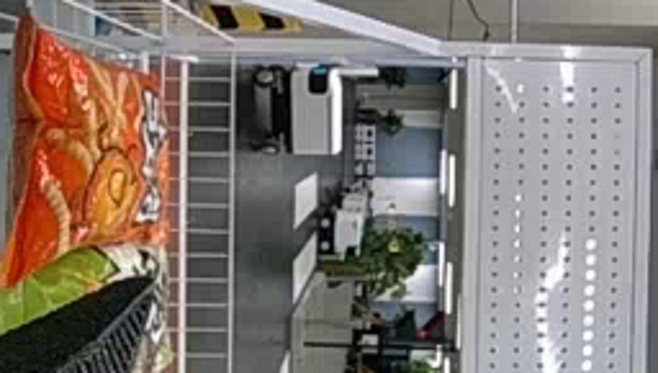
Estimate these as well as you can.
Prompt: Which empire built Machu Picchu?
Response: Machu Picchu was built by the Inca Empire.

Prompt: If you measured straight from the white wheeled machine at x=314, y=109 to pixel x=78, y=165 with a ruler, what would you get?
Response: 4.36 metres.

Prompt: Please verify whether the lens is less than 11 metres from the white wheeled machine at x=314, y=109. Reply YES or NO.
Response: YES.

Prompt: Which has the lower depth value, pixel x=289, y=142 or pixel x=78, y=165?
Response: Pixel x=78, y=165.

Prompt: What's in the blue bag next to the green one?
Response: That bag is orange, not blue; it looks like a snack bag.

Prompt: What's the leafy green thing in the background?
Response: A plant

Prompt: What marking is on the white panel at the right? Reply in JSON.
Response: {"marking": "rows of small round holes"}

